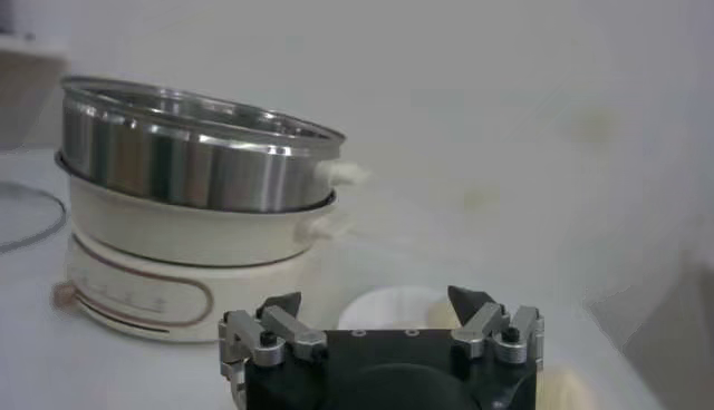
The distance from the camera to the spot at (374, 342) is 0.159 m.
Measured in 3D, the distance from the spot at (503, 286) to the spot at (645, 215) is 0.264 m.
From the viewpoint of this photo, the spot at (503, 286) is 0.687 m away.
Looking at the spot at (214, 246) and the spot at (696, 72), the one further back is the spot at (696, 72).
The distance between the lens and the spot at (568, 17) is 0.610 m.
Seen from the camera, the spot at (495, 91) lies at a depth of 0.647 m.
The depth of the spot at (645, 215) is 0.619 m.
